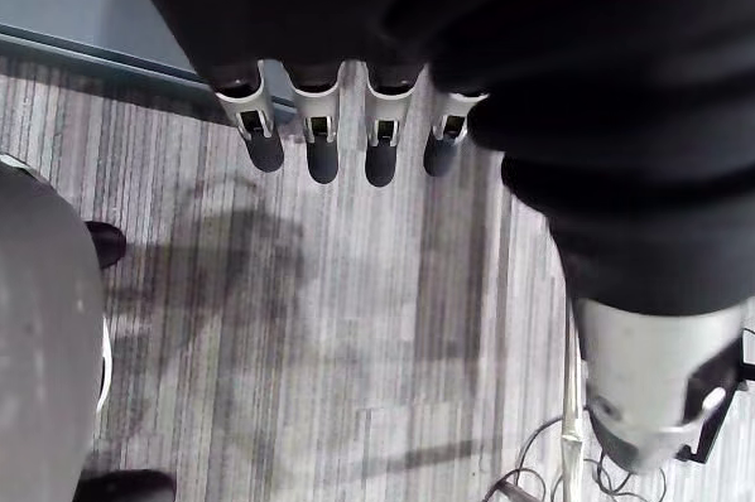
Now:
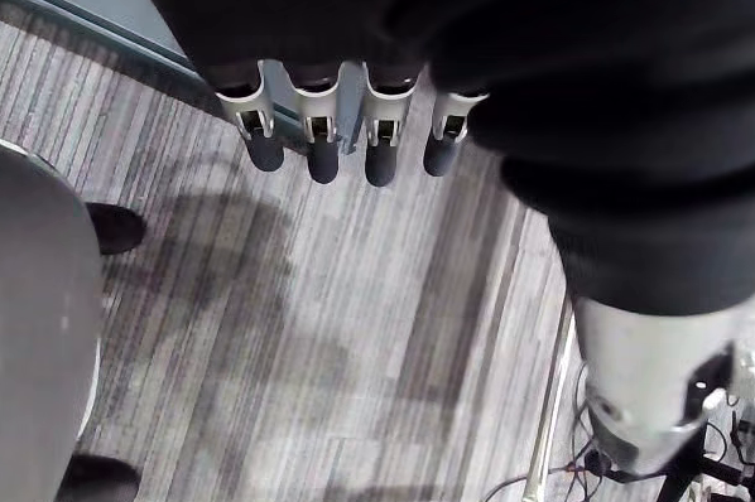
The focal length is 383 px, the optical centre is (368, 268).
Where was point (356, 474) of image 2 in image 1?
[390, 442]
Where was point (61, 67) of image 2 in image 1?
[6, 94]
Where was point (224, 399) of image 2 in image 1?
[241, 392]
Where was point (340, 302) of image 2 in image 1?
[338, 276]
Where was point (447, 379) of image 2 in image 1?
[464, 333]
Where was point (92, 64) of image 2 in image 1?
[37, 86]
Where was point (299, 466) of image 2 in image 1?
[331, 443]
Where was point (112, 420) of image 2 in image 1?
[136, 432]
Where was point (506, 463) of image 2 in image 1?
[542, 405]
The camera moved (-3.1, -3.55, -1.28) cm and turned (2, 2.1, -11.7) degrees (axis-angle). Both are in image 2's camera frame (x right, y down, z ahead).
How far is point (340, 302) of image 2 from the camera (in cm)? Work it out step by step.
Match in image 1: (338, 276)
Lens distortion: small
With the camera's turn undone = (338, 276) rotated by (-2, -2.1, 11.7) degrees = (322, 282)
Shift in y = 282 - 302 = -20 px
Pixels from centre = 282 - 268 = 14 px
Depth = (focal length * move down - pixels from centre * move ahead) / shift = (383 * (-3.55) - 14 * (-1.28)) / (-20) = (-1359.65 - (-17.92)) / (-20) = -1341.73 / (-20) = 67.1 cm
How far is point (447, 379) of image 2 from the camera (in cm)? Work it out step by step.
Match in image 1: (464, 333)
Lens distortion: small
With the camera's turn undone = (464, 333) rotated by (-2, -2.1, 11.7) degrees = (433, 363)
Shift in y = 363 - 379 = -16 px
Pixels from centre = 363 - 268 = 95 px
Depth = (focal length * move down - pixels from centre * move ahead) / shift = (383 * (-3.55) - 95 * (-1.28)) / (-16) = (-1359.65 - (-121.6)) / (-16) = -1238.05 / (-16) = 77.4 cm
